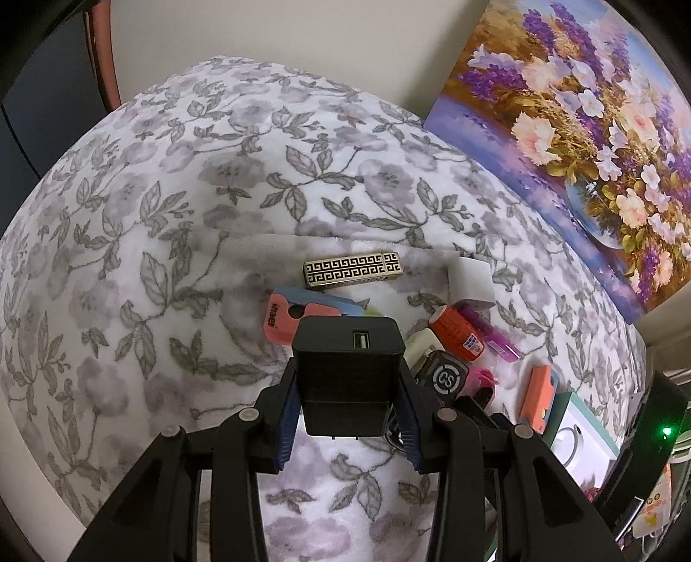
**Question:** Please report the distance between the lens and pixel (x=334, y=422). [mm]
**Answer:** 108 mm

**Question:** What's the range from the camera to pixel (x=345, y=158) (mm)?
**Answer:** 273 mm

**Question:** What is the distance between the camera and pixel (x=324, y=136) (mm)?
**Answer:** 282 mm

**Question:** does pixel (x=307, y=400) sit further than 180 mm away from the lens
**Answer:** no

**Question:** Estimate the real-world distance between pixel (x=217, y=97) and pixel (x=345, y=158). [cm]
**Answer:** 24.5 cm

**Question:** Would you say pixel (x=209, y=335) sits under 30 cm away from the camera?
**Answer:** yes

